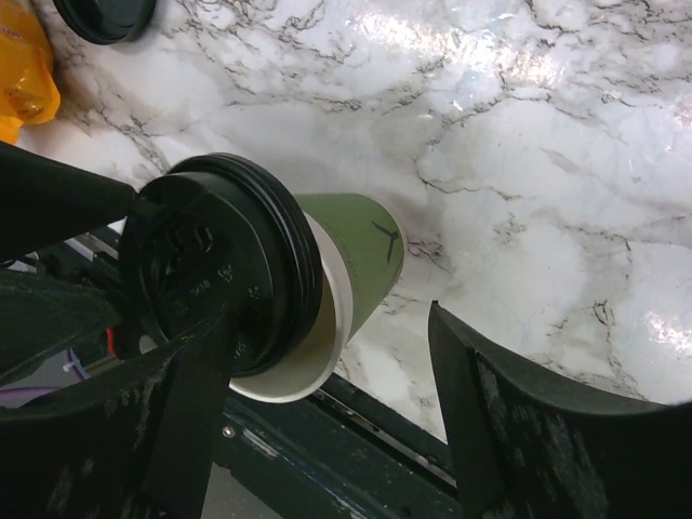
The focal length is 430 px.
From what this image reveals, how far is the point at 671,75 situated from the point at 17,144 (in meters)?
0.517

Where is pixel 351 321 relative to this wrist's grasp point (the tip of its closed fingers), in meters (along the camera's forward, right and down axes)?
(0.017, 0.007, 0.004)

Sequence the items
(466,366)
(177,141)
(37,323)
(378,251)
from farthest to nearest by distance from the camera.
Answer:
(177,141) > (378,251) > (37,323) > (466,366)

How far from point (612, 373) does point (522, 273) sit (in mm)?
68

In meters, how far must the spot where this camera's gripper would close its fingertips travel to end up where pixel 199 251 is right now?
0.053

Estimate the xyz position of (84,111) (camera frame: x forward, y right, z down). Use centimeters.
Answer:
(35.3, -22.2, -12.6)

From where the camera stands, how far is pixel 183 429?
9.8 cm

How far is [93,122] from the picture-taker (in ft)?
1.154

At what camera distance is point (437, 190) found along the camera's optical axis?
0.234 m

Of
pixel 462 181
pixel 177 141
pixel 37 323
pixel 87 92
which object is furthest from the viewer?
pixel 87 92

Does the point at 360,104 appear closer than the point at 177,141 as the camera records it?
Yes

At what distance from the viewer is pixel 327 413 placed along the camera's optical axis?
31.5 cm

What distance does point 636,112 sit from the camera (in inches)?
7.30

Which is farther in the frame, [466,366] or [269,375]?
[269,375]

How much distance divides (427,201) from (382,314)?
0.077m

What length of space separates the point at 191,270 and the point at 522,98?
0.561 ft

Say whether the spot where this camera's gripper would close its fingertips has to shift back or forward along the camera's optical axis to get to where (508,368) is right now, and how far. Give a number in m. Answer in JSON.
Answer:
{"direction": "back", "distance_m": 0.059}

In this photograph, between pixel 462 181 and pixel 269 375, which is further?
pixel 462 181

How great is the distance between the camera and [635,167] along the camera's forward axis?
19.0 cm

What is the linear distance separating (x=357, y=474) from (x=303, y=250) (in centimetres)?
23.7

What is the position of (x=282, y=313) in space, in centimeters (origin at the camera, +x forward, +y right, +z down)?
(14.2, -2.2, 1.7)

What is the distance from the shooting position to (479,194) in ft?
0.737

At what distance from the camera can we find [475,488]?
9.5 centimetres

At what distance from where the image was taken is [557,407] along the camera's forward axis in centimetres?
6.2

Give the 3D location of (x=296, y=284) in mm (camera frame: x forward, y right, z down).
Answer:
(142, -17, 8)

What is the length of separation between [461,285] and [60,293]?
7.49 inches

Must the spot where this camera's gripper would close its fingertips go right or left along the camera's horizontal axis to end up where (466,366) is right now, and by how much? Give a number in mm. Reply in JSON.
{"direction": "right", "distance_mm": 34}
